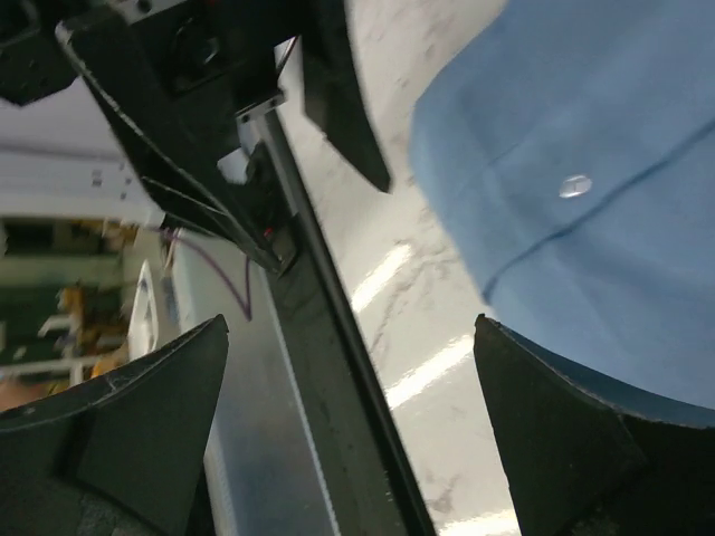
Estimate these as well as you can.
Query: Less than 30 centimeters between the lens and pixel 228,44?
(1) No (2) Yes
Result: (2)
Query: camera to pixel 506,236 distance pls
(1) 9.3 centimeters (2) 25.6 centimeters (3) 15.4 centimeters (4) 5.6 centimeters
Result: (2)
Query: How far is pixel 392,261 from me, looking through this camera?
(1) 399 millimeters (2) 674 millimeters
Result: (1)
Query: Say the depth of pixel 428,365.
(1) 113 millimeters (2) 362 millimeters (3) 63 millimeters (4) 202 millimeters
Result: (2)
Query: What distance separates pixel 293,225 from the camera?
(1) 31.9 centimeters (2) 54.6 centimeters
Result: (2)
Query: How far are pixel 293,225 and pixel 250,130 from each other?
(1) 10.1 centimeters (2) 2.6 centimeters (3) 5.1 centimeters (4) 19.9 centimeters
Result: (4)
